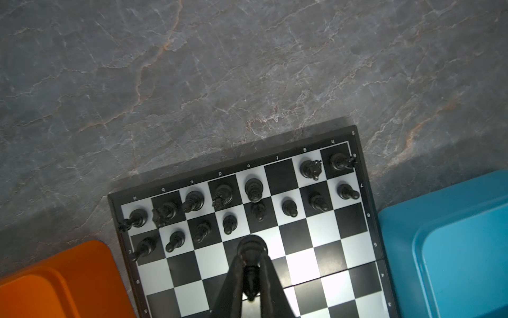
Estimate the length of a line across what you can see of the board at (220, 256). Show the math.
Physical size: about 27.7 cm
Edges: (129, 278), (377, 221)
Size in the image = sqrt((377 - 129)^2 + (278 - 221)^2) = 254 px
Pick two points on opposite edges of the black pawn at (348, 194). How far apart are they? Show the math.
Physical size: about 2.0 cm
Edges: (339, 186), (355, 199)
Size in the image = sqrt((355 - 339)^2 + (199 - 186)^2) = 21 px
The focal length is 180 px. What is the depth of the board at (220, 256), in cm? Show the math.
Distance = focal length * physical size / size in the image = 180 * 27.7 / 254 = 19.6 cm
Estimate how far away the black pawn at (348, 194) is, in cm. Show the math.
Distance = focal length * physical size / size in the image = 180 * 2.0 / 21 = 17.1 cm
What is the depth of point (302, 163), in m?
0.190
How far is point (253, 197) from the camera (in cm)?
18.5
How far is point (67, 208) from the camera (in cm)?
20.7
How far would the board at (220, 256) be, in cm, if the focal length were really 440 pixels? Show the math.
Distance = focal length * physical size / size in the image = 440 * 27.7 / 254 = 48.0 cm
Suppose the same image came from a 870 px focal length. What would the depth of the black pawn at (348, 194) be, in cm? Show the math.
Distance = focal length * physical size / size in the image = 870 * 2.0 / 21 = 82.9 cm
